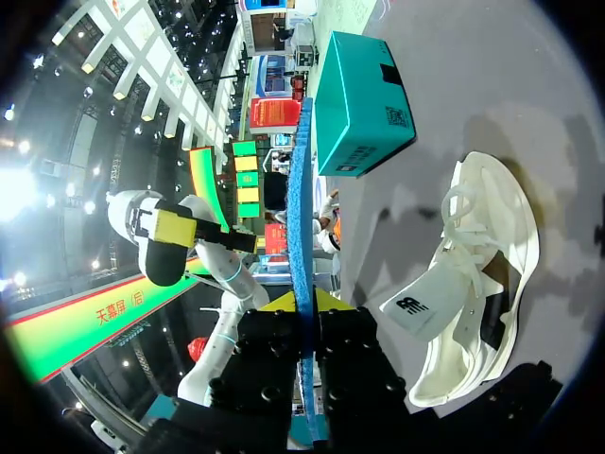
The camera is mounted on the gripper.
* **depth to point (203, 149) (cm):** 646
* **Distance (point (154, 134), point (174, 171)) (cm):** 163
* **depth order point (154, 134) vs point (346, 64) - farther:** point (154, 134)
